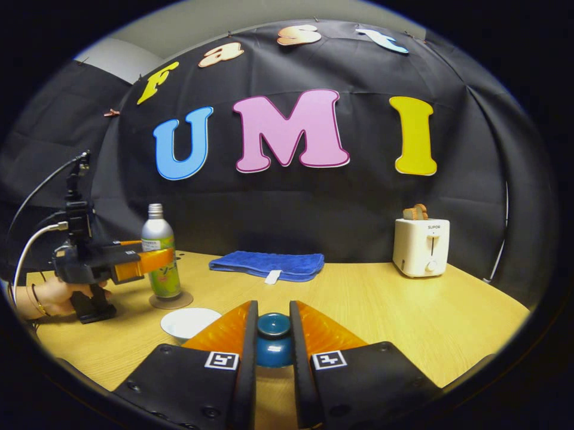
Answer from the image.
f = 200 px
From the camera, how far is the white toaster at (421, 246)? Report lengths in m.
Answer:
0.364
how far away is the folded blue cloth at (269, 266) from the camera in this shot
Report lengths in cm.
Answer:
57.8
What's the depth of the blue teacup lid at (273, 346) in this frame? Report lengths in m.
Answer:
0.088
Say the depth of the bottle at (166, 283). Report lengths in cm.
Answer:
29.6
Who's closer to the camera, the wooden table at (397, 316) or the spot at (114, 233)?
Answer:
wooden table at (397, 316)
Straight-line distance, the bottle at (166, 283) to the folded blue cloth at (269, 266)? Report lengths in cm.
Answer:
33.4
